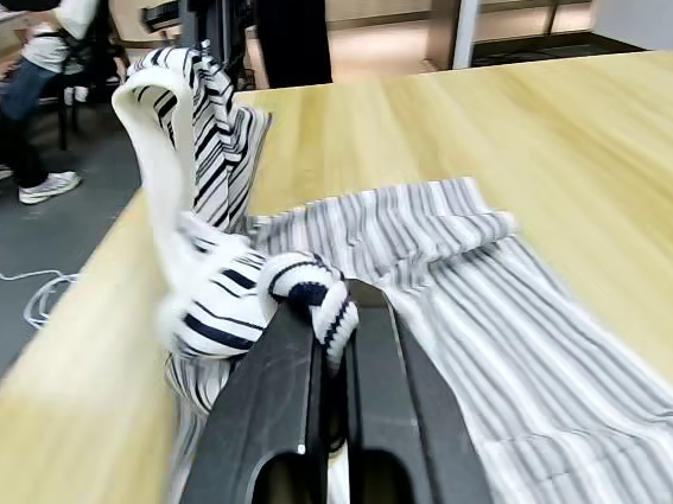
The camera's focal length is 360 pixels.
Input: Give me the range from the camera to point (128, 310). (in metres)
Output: 0.27m
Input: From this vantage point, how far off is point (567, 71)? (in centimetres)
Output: 58cm
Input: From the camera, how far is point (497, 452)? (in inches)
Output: 6in
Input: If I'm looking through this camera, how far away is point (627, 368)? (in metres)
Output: 0.19m
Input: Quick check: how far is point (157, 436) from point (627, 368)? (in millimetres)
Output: 255mm
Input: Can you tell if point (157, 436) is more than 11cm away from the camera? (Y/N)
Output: Y
